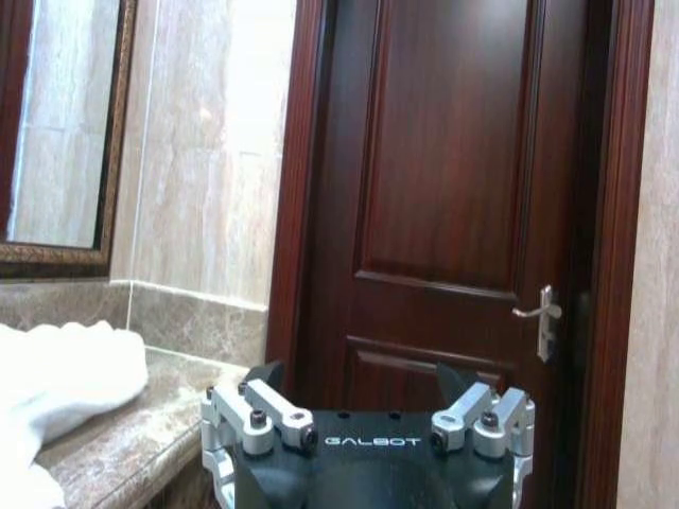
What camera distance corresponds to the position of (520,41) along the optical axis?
926 millimetres

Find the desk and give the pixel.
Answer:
(117, 446)

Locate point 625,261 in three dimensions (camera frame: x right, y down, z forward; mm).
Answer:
(630, 3, 778)

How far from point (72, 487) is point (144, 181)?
0.675 m

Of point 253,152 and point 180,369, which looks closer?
point 180,369

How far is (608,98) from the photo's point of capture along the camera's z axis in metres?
0.815

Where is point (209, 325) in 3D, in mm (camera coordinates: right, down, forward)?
(-347, 125, 880)

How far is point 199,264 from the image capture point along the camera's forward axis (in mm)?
903

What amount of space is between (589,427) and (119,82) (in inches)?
49.14

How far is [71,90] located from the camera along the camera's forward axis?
0.959 meters

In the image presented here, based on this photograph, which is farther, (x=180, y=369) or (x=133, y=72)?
(x=133, y=72)

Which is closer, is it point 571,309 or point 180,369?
point 180,369

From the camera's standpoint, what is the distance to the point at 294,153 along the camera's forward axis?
0.866 metres

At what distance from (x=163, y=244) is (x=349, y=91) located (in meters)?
0.595

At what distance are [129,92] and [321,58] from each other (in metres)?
0.489

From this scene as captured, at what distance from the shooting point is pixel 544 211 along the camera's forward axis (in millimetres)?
907

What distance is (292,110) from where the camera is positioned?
2.861ft

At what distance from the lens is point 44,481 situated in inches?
15.00
